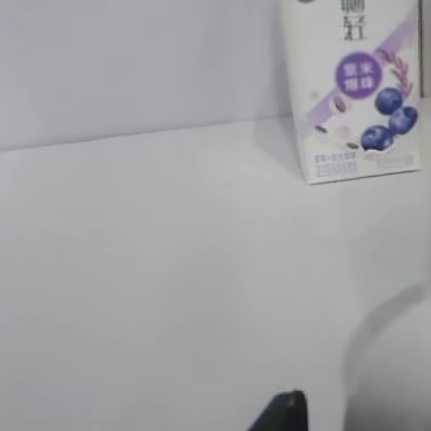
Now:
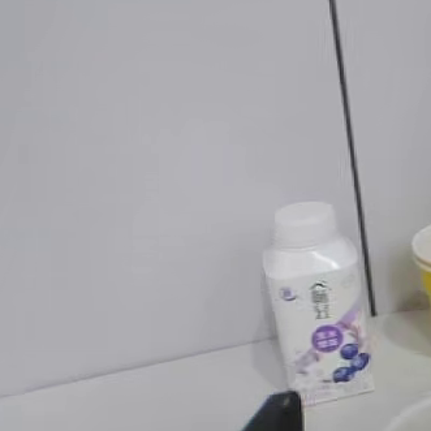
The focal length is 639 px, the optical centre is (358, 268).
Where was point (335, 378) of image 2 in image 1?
[365, 143]
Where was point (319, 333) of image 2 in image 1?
[348, 66]
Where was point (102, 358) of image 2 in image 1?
[51, 120]
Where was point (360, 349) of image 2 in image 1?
[405, 100]
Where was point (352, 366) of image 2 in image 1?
[391, 126]
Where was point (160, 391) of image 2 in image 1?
[125, 161]
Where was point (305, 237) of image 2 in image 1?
out of view
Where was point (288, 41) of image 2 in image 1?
out of view
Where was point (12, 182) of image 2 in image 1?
out of view
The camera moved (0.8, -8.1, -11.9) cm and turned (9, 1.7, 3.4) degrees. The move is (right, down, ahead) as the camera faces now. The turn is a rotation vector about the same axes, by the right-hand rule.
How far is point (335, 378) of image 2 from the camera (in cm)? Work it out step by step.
Match in image 1: (365, 143)
Lens distortion: small
Corrected for the turn = (365, 143) rotated by (-9, -1.7, -3.4) degrees = (342, 245)
Disparity in y = 245 - 378 = -133 px
Pixels from centre = 245 - 268 = -23 px
Depth = (focal length × move down - pixels from centre × move ahead) / disparity = (639 × (-8.1) - (-23) × (-11.9)) / (-133) = (-5175.9 - 273.7) / (-133) = -5449.6 / (-133) = 41.0 cm
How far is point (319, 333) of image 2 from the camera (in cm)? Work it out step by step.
Match in image 1: (348, 66)
Lens distortion: small
Corrected for the turn = (348, 66) rotated by (-9, -1.7, -3.4) degrees = (321, 173)
Disparity in y = 173 - 333 = -160 px
Pixels from centre = 173 - 268 = -95 px
Depth = (focal length × move down - pixels from centre × move ahead) / disparity = (639 × (-8.1) - (-95) × (-11.9)) / (-160) = (-5175.9 - 1130.5) / (-160) = -6306.4 / (-160) = 39.4 cm
